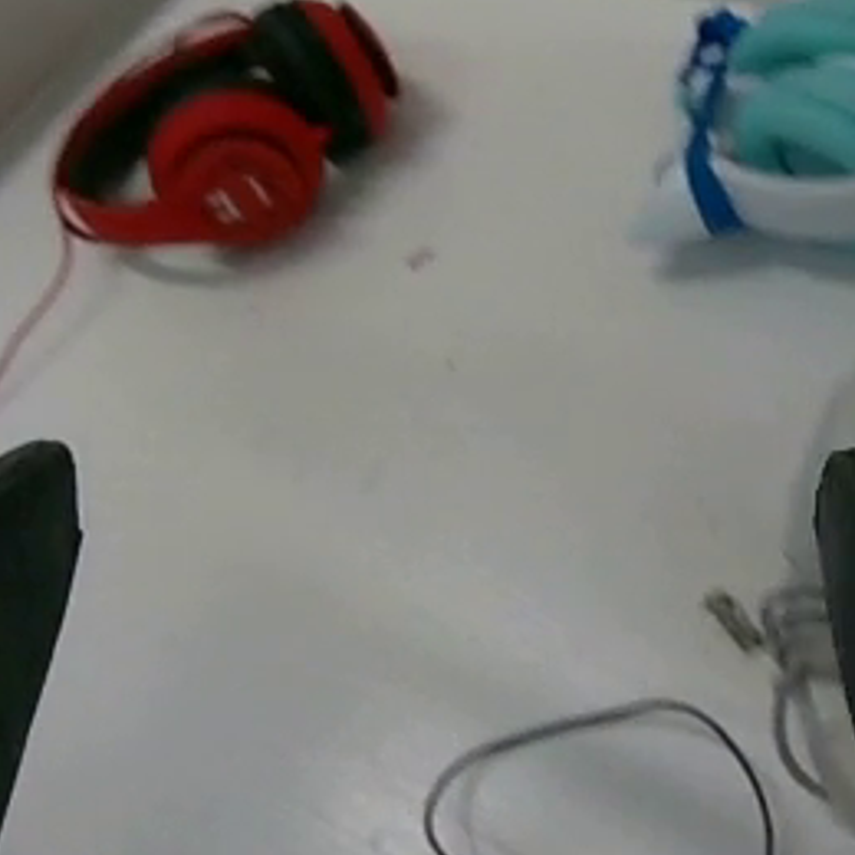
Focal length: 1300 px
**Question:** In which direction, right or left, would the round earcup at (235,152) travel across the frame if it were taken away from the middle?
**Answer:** Left.

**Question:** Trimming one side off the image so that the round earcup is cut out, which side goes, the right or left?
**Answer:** Left.

